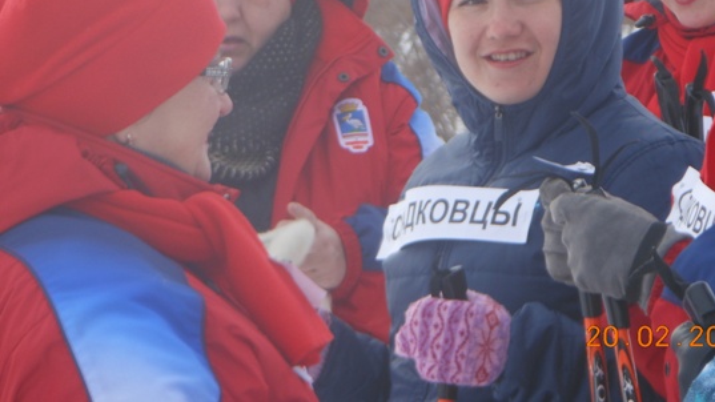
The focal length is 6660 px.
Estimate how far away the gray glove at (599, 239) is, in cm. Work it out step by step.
Edge pixels: (540, 191), (647, 234)
Real span ≈ 11.3 cm
Span in pixels = √((647 − 540)² + (234 − 191)²) = 115 px
Depth = focal length × real span / span in pixels = 6660 × 11.3 / 115 = 654.4 cm
